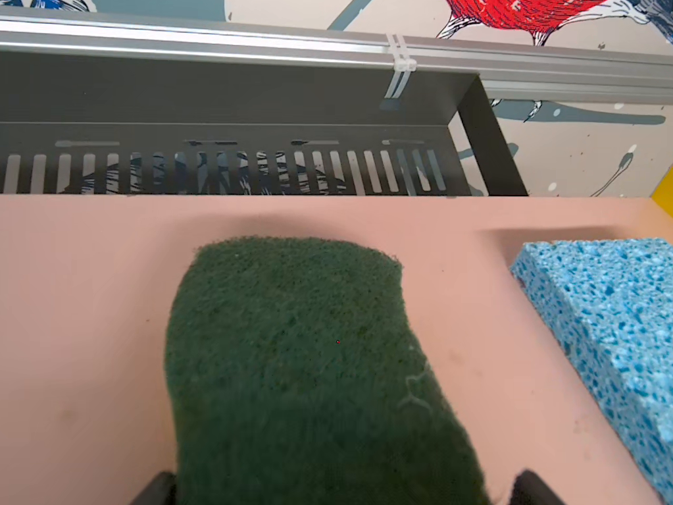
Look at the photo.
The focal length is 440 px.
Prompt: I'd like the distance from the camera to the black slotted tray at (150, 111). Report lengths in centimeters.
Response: 30.2cm or so.

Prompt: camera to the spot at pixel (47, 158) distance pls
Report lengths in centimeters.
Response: The camera is 28.5cm from the spot at pixel (47, 158).

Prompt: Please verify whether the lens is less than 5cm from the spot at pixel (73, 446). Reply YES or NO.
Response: NO

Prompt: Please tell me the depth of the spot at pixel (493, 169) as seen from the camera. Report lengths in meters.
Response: I'd estimate 0.323m.

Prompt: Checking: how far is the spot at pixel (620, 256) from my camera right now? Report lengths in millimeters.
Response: Approximately 184mm.

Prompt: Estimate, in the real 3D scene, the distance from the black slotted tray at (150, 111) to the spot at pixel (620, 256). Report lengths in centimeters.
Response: About 28.7cm.

